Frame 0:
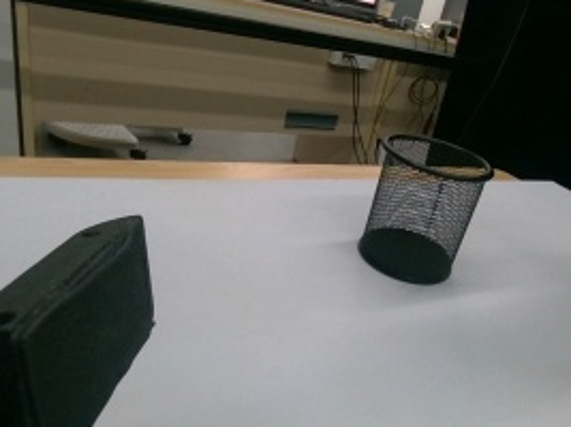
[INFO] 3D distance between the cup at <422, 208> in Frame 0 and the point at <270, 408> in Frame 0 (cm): 18.3
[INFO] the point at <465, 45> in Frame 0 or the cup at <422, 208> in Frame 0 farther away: point at <465, 45> in Frame 0
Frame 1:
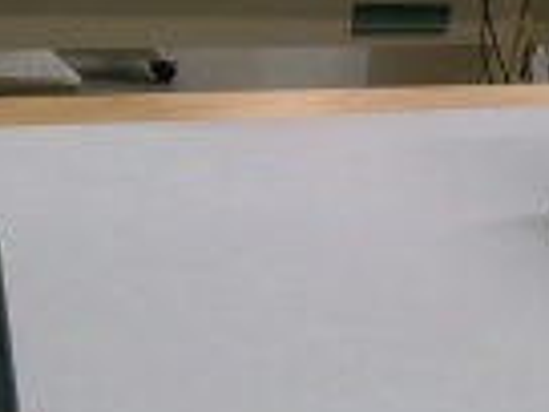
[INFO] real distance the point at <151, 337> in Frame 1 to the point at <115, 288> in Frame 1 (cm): 3.3
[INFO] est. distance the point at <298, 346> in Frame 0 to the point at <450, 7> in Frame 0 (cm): 548.4
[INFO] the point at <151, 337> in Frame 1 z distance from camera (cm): 29.6
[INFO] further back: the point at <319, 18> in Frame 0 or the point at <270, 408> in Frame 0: point at <319, 18> in Frame 0
